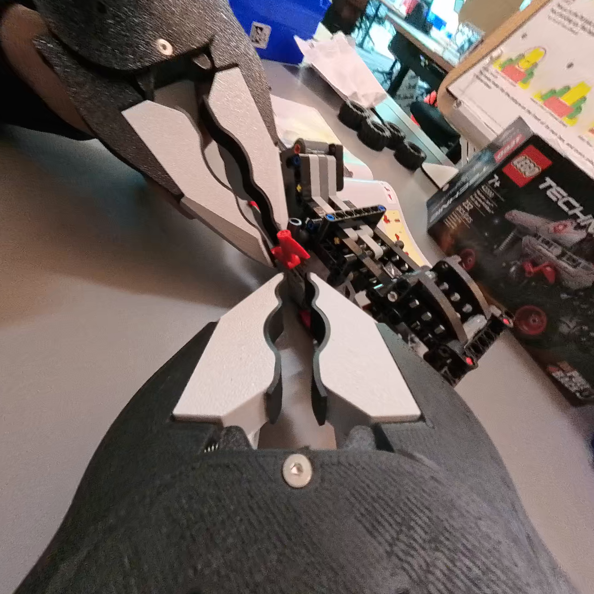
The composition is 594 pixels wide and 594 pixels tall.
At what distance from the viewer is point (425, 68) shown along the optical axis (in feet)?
5.578

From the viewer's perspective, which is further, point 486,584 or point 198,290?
point 198,290

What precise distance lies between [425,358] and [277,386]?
7.7cm

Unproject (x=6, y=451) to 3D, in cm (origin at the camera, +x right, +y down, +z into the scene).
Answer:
(-12.1, 6.4, 10.4)

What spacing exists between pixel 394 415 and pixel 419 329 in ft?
0.233

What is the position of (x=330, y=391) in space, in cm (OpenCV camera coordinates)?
(0.9, 2.6, 6.9)

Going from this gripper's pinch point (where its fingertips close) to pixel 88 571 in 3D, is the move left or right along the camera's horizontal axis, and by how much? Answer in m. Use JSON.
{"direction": "left", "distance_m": 0.032}

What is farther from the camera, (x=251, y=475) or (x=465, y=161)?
(x=465, y=161)

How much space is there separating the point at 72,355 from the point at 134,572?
129mm

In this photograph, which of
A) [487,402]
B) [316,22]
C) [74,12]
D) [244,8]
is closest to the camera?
[74,12]

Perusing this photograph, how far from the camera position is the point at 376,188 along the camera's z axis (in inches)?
12.58

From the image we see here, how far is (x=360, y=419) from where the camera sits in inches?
2.54

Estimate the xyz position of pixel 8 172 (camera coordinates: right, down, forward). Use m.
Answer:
(-0.190, -0.082, 0.164)

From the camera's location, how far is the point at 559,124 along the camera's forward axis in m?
0.332

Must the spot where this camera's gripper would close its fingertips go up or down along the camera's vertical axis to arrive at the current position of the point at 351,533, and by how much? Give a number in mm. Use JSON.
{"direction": "down", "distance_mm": 54}

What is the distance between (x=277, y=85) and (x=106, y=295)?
17.98 inches

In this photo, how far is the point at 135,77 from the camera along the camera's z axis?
0.370 feet

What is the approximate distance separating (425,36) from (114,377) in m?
2.953

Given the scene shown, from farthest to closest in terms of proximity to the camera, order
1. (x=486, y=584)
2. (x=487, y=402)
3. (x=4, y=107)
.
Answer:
(x=487, y=402)
(x=4, y=107)
(x=486, y=584)

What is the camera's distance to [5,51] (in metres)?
0.124

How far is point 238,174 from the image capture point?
0.169 metres

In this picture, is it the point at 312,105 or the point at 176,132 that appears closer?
the point at 176,132

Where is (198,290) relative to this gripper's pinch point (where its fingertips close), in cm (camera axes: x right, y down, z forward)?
(-6.9, 1.0, 2.2)

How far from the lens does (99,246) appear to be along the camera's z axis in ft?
0.535

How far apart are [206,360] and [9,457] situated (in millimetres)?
105

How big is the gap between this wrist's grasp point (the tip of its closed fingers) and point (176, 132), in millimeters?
93

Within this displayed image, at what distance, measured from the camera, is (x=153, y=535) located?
42mm
